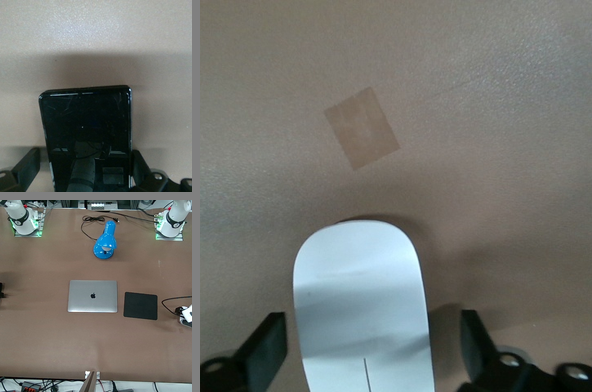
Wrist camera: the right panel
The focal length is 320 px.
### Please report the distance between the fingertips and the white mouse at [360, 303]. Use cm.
The separation between the fingertips and the white mouse at [360, 303] measures 3.1 centimetres.

